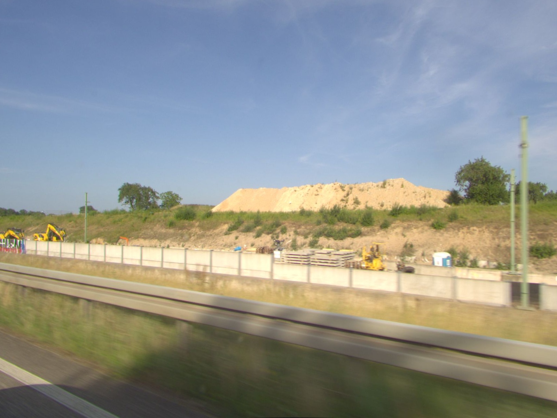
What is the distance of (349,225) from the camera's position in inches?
1978

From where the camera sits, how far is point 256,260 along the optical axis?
21.1 meters

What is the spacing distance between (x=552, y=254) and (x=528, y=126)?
26.2m

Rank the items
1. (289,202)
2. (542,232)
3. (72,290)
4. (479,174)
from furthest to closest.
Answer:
(289,202), (479,174), (542,232), (72,290)

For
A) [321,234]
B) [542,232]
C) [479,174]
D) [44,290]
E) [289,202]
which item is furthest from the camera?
[289,202]

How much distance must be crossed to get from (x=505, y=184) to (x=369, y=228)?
103ft

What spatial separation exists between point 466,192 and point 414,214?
70.0 ft

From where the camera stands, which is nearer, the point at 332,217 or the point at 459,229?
the point at 459,229

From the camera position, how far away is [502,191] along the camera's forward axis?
5734cm

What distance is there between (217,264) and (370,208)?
143ft

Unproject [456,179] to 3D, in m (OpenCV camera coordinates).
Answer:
(31.89, -5.14, 60.29)

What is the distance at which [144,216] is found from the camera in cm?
7063

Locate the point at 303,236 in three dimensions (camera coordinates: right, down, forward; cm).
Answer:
(372, 406, 5155)

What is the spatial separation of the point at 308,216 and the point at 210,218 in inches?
869

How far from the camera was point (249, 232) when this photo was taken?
189 feet

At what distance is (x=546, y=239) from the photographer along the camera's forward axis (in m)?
34.5

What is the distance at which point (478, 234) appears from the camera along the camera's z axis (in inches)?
1543

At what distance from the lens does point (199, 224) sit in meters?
67.6

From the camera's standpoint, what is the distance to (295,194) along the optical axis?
7665cm

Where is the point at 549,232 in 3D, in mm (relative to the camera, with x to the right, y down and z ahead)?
(28799, 2376, 35227)

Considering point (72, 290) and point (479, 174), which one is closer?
point (72, 290)

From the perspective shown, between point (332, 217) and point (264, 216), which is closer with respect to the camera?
point (332, 217)

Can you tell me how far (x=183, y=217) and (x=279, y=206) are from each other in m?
20.1
